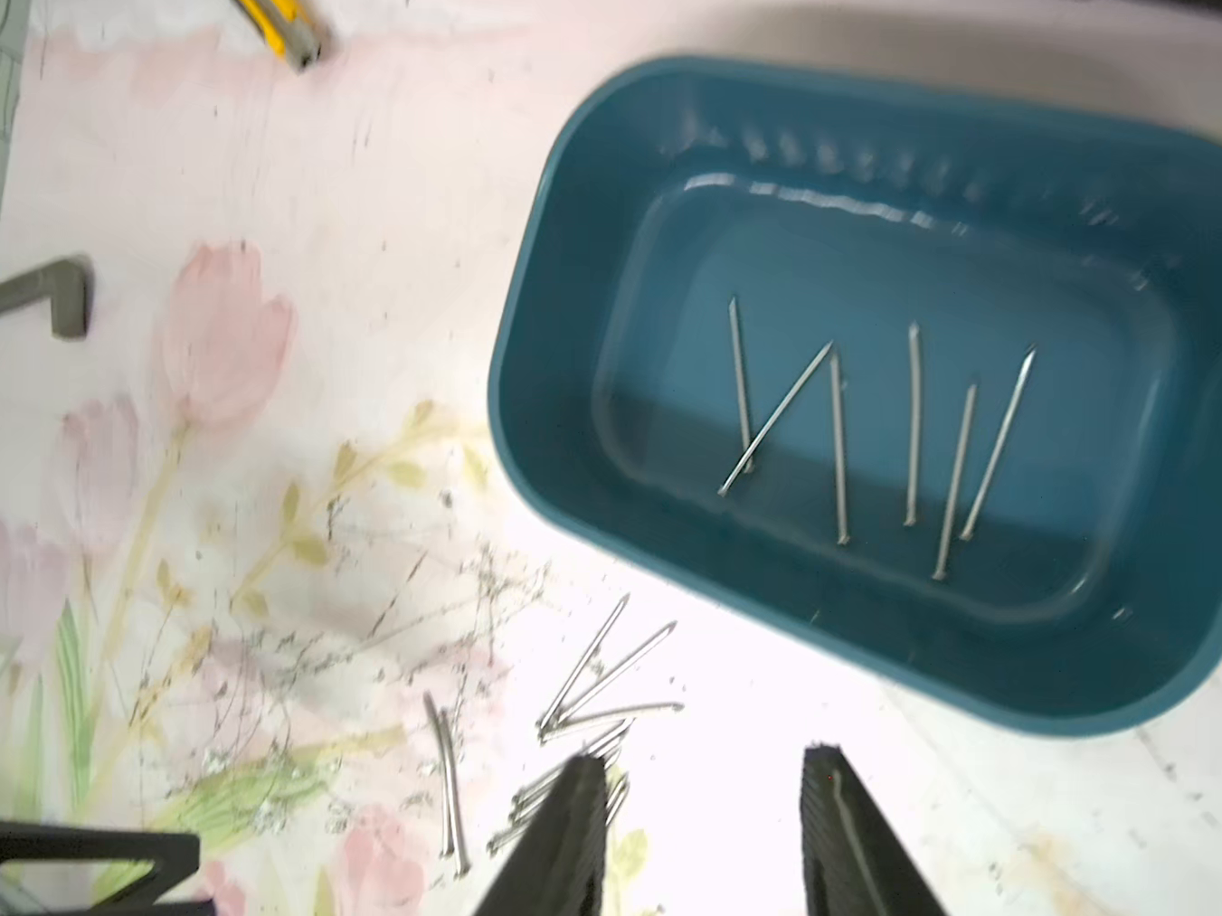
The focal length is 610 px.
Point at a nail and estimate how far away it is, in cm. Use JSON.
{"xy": [828, 342], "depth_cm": 25.6}
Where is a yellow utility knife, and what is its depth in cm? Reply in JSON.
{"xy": [286, 25], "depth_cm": 35.0}
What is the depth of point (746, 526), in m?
0.259
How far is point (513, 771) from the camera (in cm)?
30.0
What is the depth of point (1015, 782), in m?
0.232
